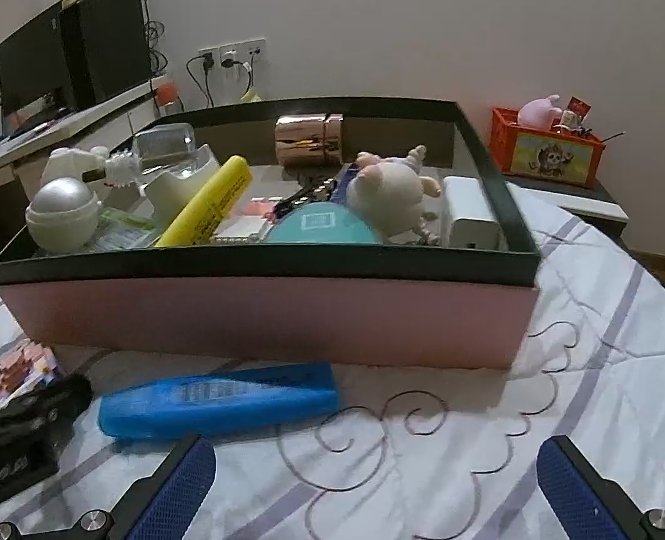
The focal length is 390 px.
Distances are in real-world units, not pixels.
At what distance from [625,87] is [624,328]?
4.297ft

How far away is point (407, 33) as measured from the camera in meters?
1.009

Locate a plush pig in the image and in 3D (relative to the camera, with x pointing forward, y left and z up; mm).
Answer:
[388,192], at (182, -26, 38)

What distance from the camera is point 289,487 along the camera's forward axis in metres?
0.116

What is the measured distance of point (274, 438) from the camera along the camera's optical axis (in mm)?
131

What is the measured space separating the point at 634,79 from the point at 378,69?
87.7 cm

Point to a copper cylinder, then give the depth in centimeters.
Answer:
[308, 138], 29.0 centimeters

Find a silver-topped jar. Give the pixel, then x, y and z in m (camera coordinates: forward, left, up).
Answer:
[61,213], at (0.169, 0.146, 0.037)

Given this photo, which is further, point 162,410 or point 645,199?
point 645,199

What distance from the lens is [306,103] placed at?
0.309 metres

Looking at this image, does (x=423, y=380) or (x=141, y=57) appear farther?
(x=141, y=57)

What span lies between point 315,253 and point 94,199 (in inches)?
5.71

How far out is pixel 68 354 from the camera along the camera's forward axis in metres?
0.174

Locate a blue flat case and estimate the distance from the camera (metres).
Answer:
(219,398), 0.134 metres

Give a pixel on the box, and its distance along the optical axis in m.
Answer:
(269, 320), 0.147 m

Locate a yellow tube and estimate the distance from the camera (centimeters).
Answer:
(211, 201), 19.1 centimeters

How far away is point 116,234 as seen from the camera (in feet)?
0.648

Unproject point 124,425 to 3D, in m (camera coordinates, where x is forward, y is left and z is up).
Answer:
(0.127, 0.084, -0.057)

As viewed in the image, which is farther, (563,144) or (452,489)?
(563,144)

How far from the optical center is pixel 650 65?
836 mm

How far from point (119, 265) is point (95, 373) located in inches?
2.54

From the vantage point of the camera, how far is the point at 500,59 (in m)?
0.996

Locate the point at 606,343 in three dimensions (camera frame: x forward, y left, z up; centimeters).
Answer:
(14.9, -13.1, -3.1)
